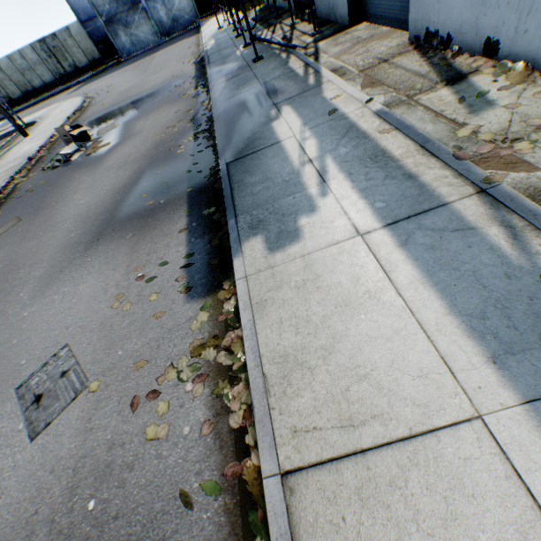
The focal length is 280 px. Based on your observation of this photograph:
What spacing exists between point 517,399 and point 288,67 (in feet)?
29.6

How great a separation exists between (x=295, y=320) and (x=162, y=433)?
156 centimetres

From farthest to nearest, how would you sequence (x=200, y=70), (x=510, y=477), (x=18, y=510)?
(x=200, y=70), (x=18, y=510), (x=510, y=477)

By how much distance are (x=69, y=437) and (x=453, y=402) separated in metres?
3.45

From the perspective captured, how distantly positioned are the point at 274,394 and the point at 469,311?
65.6 inches

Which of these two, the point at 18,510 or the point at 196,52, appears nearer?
the point at 18,510

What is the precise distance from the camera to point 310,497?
5.87ft

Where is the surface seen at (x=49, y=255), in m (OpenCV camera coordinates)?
(-4.31, -0.29, 5.51)

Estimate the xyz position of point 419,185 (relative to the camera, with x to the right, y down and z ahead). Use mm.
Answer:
(1734, -982, 3286)

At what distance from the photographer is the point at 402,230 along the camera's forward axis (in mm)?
2935

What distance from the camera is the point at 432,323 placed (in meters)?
2.24

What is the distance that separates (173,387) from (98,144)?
403 inches

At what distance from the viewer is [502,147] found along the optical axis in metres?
3.26

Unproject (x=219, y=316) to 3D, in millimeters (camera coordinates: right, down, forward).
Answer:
(-577, 521, 3193)

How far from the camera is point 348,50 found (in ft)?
23.8

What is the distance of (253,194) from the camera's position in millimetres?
4263

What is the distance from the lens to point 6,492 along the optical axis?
264cm

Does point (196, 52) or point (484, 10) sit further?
point (196, 52)

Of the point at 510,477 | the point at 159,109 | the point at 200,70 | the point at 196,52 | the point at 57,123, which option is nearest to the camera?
the point at 510,477

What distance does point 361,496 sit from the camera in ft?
5.64

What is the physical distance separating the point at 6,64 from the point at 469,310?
1550 inches

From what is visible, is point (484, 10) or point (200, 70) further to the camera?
point (200, 70)

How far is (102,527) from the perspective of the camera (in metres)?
2.22
